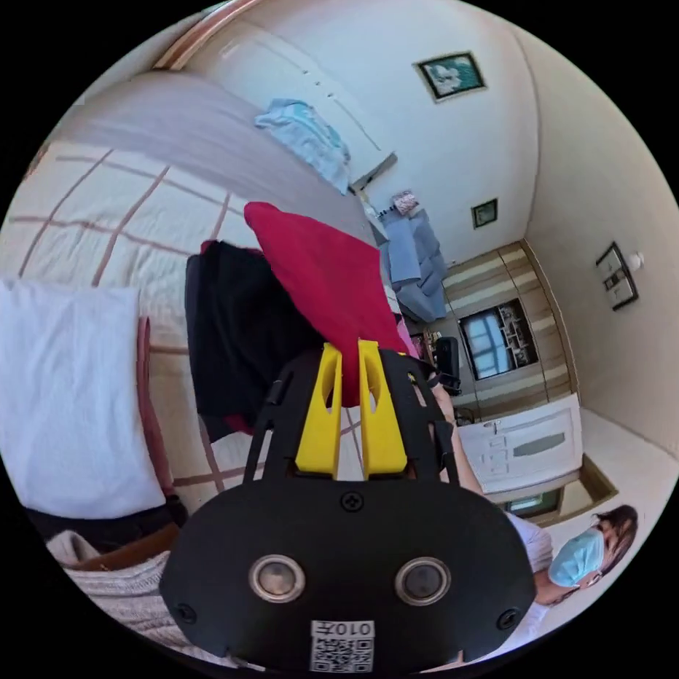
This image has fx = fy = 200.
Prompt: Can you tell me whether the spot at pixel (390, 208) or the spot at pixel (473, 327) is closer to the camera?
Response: The spot at pixel (390, 208) is nearer the lens.

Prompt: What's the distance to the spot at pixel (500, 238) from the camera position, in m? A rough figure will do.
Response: Roughly 2.9 metres from the viewpoint.

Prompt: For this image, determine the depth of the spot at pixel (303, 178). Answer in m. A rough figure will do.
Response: Approximately 0.9 metres.

